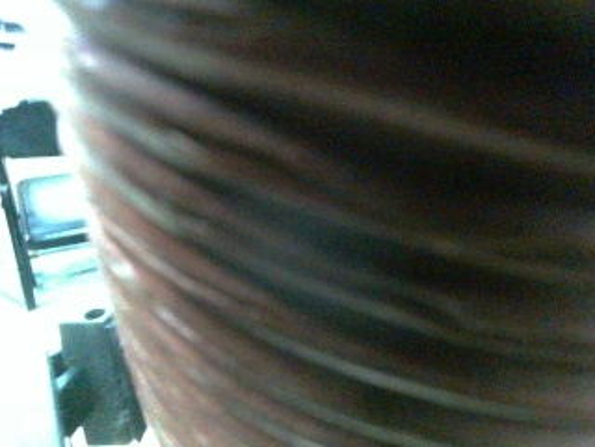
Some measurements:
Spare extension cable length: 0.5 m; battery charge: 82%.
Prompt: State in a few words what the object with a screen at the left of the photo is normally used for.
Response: Displaying images

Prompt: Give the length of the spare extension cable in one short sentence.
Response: The spare extension cable is 0.5 m long.

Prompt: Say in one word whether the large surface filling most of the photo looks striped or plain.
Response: Striped

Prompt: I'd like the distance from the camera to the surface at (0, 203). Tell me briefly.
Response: About 106.7 centimetres from the camera.

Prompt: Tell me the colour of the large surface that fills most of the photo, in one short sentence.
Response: The large surface is dark reddish brown.

